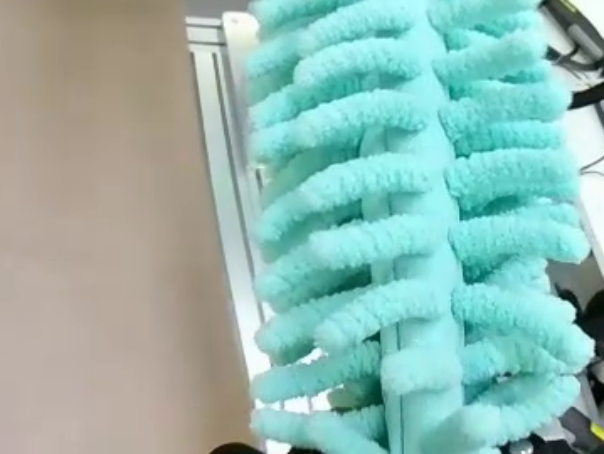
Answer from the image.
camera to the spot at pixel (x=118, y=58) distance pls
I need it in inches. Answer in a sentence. From the viewpoint of this photo, the spot at pixel (x=118, y=58) is 24.7 in away.
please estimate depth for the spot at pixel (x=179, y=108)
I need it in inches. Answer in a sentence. Seen from the camera, the spot at pixel (x=179, y=108) lies at a depth of 24.4 in.
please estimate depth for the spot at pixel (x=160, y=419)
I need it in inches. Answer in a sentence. The spot at pixel (x=160, y=419) sits 18.0 in from the camera.
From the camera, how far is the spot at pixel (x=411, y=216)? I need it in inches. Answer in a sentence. The camera sees the spot at pixel (x=411, y=216) at a depth of 3.9 in.
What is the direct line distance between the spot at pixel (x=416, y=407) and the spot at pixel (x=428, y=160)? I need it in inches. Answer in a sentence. The 3D distance between the spot at pixel (x=416, y=407) and the spot at pixel (x=428, y=160) comes to 1.6 in.
